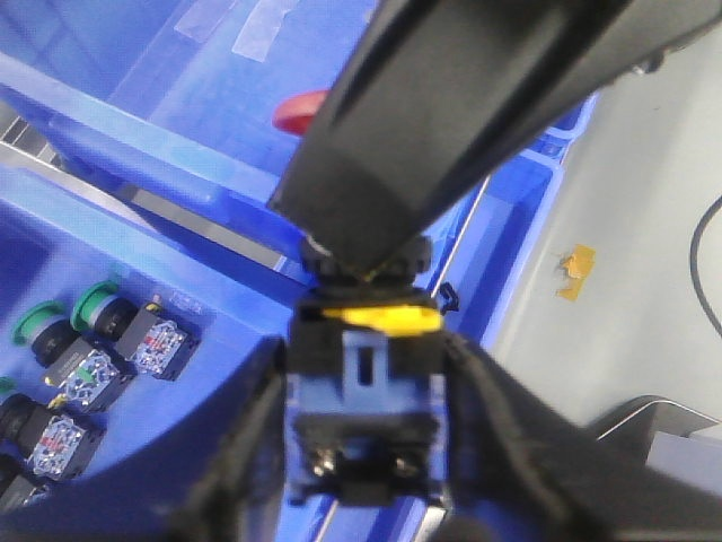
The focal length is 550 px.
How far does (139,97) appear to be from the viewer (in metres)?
0.473

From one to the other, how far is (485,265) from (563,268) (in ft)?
0.914

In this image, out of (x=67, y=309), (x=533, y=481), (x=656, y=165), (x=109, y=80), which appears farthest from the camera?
(x=656, y=165)

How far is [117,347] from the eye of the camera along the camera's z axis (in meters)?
0.366

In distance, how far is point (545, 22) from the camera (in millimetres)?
86

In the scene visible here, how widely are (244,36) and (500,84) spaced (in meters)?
0.457

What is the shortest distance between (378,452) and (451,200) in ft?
0.171

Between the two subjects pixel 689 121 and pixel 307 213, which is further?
pixel 689 121

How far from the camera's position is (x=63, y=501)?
6.1 cm

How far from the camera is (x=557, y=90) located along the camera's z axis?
8.4 centimetres

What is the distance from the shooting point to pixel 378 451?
108 mm

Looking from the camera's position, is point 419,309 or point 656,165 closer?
point 419,309

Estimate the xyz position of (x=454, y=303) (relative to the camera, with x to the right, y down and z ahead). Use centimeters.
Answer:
(16.7, 10.4, 100.3)

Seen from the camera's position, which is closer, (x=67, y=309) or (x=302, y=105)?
(x=302, y=105)

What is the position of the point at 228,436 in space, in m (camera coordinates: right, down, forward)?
(-0.019, 0.027, 0.078)

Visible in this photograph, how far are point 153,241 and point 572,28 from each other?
209mm

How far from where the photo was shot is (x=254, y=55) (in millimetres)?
488

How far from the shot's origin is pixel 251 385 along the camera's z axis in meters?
0.097

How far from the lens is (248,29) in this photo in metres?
0.498

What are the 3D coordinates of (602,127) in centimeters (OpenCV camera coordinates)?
(58.3, -28.7, 134.8)

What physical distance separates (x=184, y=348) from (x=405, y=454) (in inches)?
11.62

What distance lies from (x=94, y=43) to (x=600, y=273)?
3.546 ft

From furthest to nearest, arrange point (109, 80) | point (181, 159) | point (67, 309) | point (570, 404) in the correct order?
1. point (570, 404)
2. point (109, 80)
3. point (67, 309)
4. point (181, 159)
